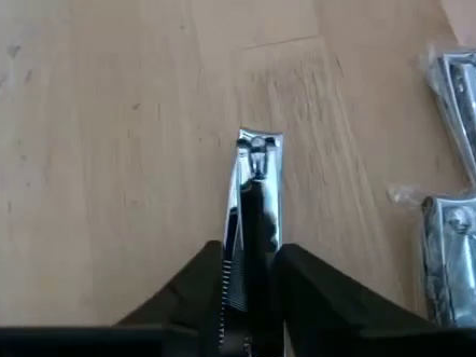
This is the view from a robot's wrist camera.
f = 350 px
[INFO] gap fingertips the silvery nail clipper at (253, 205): 0.8 inches
